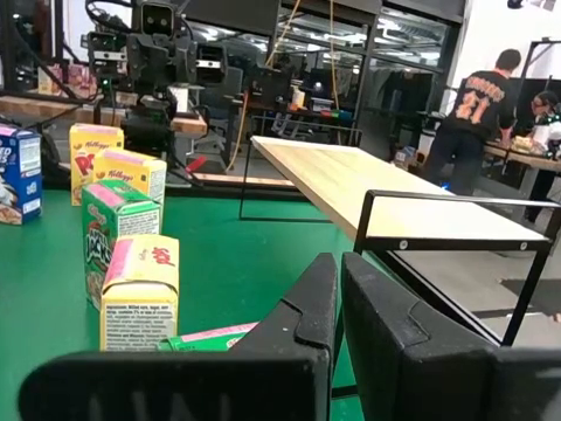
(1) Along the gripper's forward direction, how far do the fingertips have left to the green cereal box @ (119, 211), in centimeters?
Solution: 19.9 cm more.
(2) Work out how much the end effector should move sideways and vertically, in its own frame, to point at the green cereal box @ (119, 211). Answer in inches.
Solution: To center the green cereal box @ (119, 211) on the tool axis, the gripper moves 6.6 in to the left and 2.3 in down.
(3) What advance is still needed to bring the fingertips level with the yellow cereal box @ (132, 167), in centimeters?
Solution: Around 34.0 cm forward.
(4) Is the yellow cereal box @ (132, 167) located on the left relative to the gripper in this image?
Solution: yes
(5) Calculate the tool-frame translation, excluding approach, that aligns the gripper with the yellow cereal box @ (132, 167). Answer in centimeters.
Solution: The gripper should go 21.8 cm to the left and 5.7 cm down.
